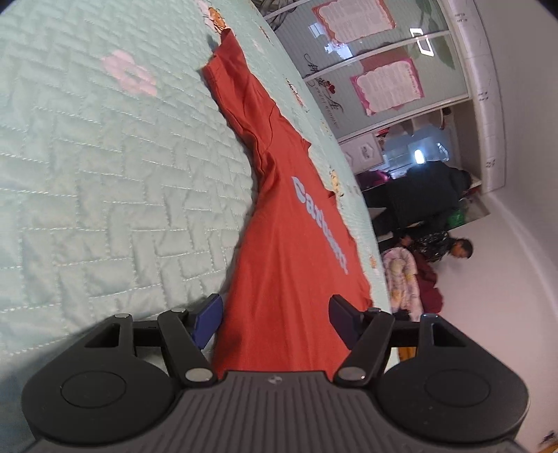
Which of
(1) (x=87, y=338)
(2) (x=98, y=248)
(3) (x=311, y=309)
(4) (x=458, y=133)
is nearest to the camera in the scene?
(1) (x=87, y=338)

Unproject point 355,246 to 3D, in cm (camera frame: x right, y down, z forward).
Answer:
(21.8, 2.8, 67.5)

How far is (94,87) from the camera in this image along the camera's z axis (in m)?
0.106

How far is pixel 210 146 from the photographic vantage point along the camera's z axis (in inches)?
8.24

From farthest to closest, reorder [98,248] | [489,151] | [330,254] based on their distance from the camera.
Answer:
[489,151]
[330,254]
[98,248]

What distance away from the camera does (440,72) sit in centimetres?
166.4

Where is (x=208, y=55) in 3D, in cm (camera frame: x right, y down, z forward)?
(-8.5, -23.0, 26.4)

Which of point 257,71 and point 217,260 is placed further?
point 257,71

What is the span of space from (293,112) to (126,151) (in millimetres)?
560

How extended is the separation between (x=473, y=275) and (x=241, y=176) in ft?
8.741

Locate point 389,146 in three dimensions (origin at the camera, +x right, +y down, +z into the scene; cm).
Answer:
(130.7, -102.9, 262.8)

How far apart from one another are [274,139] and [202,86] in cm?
15.3

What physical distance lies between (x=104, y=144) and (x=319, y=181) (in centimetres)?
49.4

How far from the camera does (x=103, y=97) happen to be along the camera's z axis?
113 millimetres

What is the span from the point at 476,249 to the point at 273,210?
2845mm

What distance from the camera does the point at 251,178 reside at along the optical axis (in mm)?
266

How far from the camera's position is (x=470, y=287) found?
1923mm

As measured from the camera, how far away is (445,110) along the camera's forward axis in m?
1.997

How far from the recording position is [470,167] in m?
2.483

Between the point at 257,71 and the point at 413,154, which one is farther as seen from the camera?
the point at 413,154

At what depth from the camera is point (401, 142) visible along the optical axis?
262.9cm

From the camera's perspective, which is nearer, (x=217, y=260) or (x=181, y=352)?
(x=181, y=352)

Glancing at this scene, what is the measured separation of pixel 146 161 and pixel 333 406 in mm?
152
